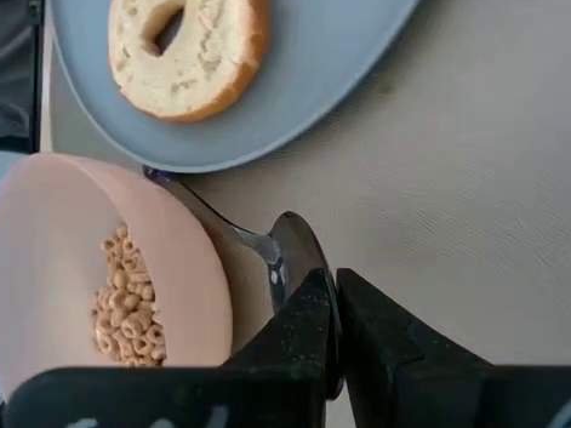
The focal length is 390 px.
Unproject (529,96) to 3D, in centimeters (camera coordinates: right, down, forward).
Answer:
(8.3, -4.0, 13.1)

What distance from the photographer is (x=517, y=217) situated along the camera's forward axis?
135mm

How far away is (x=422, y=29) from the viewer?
0.486ft

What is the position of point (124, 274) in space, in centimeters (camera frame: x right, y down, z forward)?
(-8.8, 3.3, 21.7)

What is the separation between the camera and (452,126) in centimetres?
14.5

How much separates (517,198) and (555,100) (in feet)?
0.113

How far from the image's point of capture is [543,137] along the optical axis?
12.9cm

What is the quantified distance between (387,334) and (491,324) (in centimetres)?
9.7

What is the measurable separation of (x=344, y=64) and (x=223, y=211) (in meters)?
0.096

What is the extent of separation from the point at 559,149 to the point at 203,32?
0.498ft

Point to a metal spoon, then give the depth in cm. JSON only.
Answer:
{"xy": [230, 226], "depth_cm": 20.4}

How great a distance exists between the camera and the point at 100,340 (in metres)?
0.229

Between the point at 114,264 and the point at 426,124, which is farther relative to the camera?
the point at 114,264

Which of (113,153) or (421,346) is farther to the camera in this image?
(113,153)

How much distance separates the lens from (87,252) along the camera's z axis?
0.254 meters

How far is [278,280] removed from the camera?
0.136 meters

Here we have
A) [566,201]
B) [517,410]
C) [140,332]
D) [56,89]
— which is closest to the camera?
[517,410]

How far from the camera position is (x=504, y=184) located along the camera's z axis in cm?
13.7
